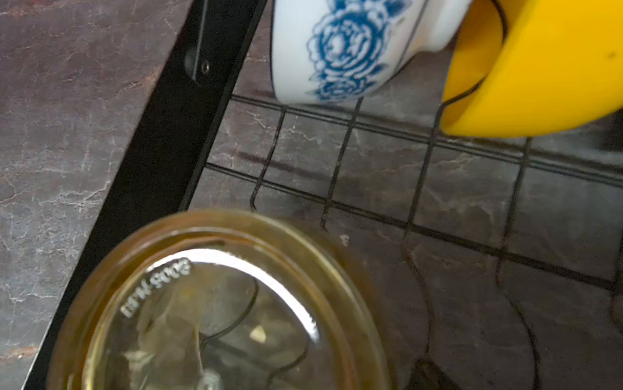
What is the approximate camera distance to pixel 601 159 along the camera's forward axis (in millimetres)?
169

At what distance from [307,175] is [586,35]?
0.118 meters

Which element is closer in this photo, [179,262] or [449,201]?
[179,262]

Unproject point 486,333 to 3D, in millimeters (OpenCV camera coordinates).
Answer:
(74, 56, 157)

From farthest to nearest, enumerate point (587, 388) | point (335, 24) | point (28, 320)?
point (28, 320)
point (587, 388)
point (335, 24)

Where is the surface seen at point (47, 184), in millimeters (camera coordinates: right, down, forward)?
(-182, -7, 203)

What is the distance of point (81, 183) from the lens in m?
0.200

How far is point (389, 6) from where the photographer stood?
0.327ft

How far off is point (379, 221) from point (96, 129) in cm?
19.4

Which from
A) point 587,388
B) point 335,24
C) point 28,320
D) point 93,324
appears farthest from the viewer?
point 28,320

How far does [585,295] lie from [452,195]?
62 mm

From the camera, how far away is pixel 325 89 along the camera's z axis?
0.125 metres

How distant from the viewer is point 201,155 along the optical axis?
0.530 ft

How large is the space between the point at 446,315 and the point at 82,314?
0.148 metres

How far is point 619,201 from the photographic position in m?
0.164

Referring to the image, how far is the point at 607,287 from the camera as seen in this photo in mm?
157

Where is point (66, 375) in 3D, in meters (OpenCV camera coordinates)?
(-0.047, 0.032, 0.056)

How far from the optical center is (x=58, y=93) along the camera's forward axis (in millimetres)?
221

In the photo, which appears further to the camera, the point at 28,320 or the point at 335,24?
the point at 28,320

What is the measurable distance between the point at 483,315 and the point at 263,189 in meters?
0.117

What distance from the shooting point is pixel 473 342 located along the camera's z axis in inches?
6.15

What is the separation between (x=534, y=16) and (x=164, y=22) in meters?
0.223

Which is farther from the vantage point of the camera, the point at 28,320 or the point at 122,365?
the point at 28,320
